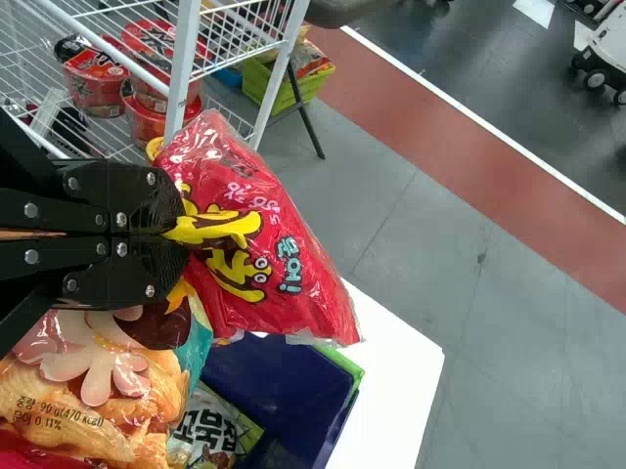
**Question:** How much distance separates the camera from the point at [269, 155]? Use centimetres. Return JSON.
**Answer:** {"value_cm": 171.1}

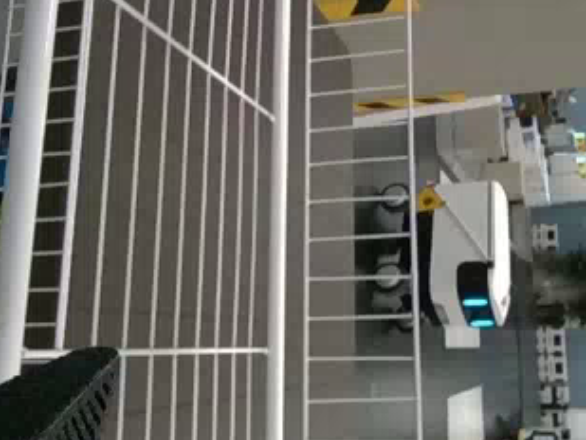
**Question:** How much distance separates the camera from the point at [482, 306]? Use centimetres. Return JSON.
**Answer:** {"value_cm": 389.1}

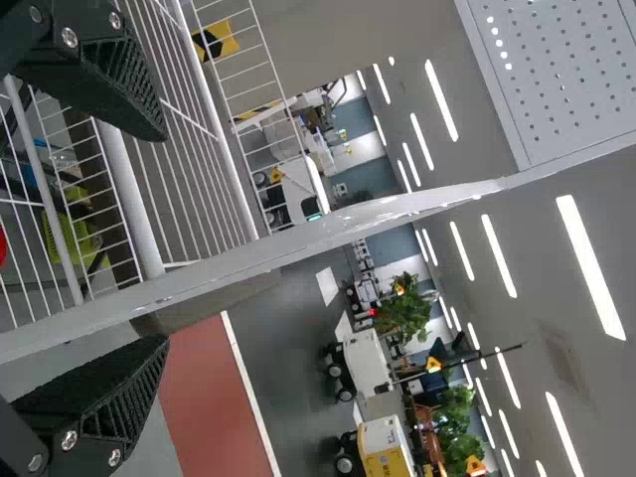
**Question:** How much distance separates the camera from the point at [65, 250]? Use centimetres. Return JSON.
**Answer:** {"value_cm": 54.9}

